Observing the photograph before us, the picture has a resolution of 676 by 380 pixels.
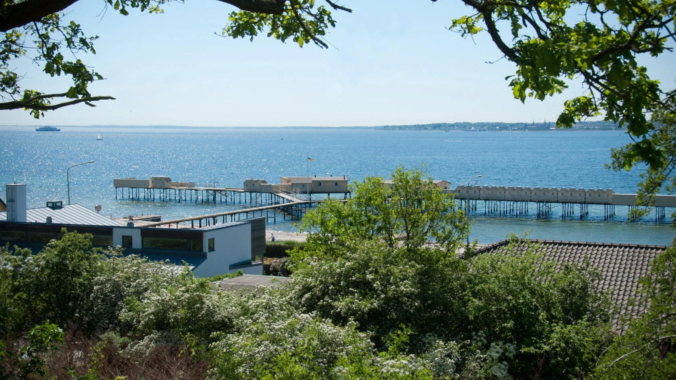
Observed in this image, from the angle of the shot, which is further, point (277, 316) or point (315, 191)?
point (315, 191)

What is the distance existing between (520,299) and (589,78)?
7004 millimetres

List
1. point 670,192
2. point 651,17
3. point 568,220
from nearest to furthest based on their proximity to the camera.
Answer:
point 651,17
point 670,192
point 568,220

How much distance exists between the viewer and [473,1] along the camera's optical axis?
5137mm

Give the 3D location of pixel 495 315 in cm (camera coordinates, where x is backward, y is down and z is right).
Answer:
(-1041, 242, 301)

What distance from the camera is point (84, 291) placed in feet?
38.9

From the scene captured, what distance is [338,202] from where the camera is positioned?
1609 cm

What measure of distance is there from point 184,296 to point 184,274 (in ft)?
7.90

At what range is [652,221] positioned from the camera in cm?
6203

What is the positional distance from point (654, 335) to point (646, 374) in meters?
0.58

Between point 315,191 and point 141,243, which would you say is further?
point 315,191

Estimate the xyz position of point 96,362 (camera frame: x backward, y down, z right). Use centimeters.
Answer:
(-831, 265, -369)

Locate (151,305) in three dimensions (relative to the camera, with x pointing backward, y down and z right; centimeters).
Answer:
(-988, 210, -340)

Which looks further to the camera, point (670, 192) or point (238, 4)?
point (670, 192)

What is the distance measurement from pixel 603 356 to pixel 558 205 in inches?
2839

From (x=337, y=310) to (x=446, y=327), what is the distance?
7.80 feet

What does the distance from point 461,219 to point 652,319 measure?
9.20m

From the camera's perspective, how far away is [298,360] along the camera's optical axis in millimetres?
6898

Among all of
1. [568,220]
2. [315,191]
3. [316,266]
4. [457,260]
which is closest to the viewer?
[316,266]

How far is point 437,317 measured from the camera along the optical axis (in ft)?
34.2

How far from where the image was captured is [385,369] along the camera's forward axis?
6051 millimetres

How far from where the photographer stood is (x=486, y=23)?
4934 millimetres

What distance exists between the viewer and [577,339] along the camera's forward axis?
31.3ft
